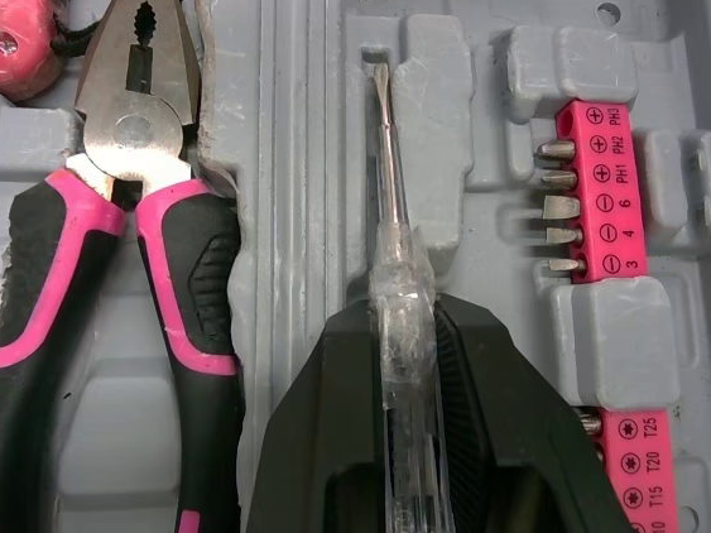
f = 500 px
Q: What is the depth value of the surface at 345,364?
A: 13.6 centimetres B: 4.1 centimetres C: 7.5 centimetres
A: C
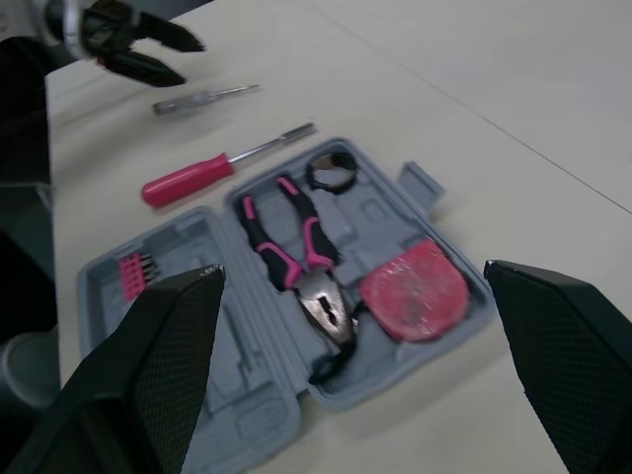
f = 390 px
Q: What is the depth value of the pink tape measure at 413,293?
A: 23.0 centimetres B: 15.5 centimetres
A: A
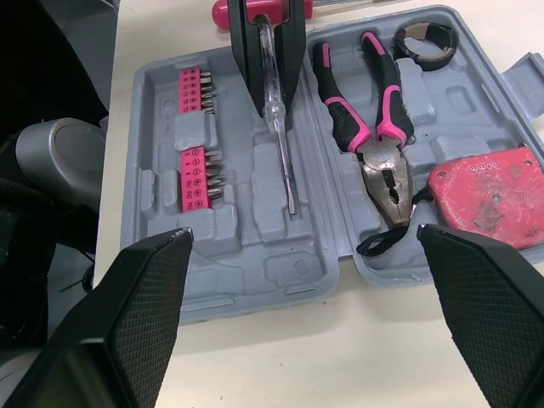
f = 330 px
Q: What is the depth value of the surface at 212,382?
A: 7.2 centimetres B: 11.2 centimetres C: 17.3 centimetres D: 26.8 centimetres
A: C
